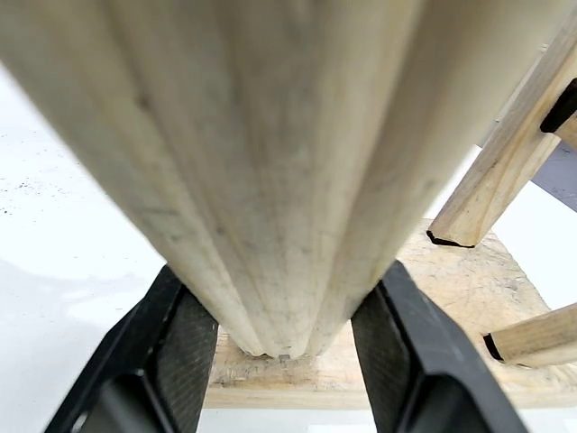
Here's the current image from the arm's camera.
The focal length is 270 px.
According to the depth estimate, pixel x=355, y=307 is 7 cm from the camera.
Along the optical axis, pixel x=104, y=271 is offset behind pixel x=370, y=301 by 11 cm.
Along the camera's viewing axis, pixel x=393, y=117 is 4 cm out.
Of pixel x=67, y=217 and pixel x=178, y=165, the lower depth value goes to pixel x=178, y=165.
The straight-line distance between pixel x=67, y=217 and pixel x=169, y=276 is 19 cm.
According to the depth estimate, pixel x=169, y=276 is 7 cm from the camera.
